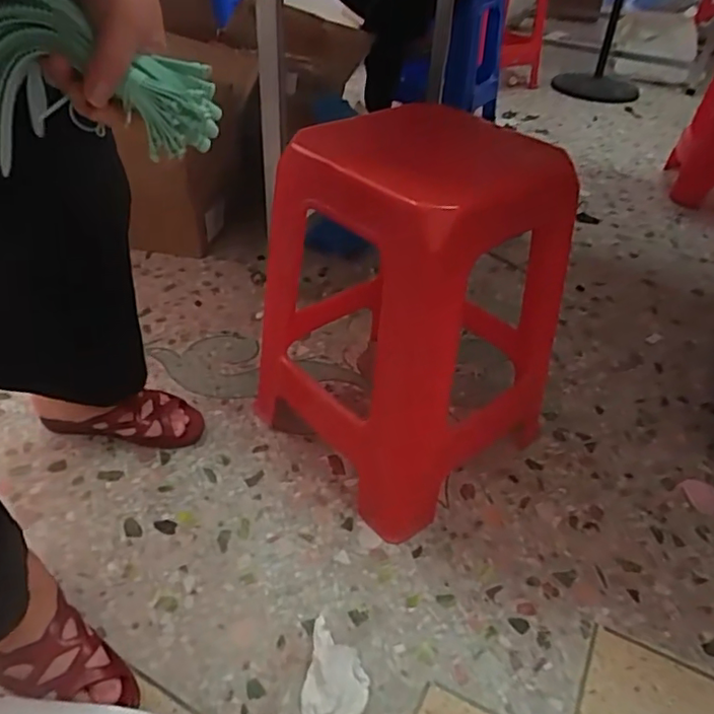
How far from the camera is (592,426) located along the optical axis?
104.5cm

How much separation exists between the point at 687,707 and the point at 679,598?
145mm

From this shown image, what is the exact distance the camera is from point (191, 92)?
1.389 feet

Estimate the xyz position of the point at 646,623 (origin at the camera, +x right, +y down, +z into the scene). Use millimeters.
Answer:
(373, 343, 754)

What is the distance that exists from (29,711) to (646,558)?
0.77 metres

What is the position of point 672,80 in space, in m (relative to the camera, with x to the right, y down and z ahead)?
(1.308, -1.144, 2.423)

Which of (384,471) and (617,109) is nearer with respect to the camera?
(384,471)

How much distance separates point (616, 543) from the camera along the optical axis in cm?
84.7

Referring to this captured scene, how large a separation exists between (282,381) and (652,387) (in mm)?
724

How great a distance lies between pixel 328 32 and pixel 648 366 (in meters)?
1.26

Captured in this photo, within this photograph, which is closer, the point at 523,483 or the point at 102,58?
the point at 102,58

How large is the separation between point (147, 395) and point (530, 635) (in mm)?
653

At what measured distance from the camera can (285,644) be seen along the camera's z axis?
705mm

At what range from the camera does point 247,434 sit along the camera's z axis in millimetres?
944

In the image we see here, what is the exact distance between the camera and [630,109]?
221.3 cm

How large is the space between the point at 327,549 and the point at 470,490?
0.787 feet

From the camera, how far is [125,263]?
2.268 feet

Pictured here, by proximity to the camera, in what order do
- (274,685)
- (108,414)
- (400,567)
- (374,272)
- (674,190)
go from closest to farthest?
(274,685) → (400,567) → (108,414) → (374,272) → (674,190)

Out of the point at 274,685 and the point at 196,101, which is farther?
the point at 274,685

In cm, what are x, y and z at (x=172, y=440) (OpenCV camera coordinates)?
(-28.8, 13.1, 91.4)

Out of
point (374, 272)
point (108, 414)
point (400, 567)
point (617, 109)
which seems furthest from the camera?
point (617, 109)

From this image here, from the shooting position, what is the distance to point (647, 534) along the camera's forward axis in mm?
873

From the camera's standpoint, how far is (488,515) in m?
0.87
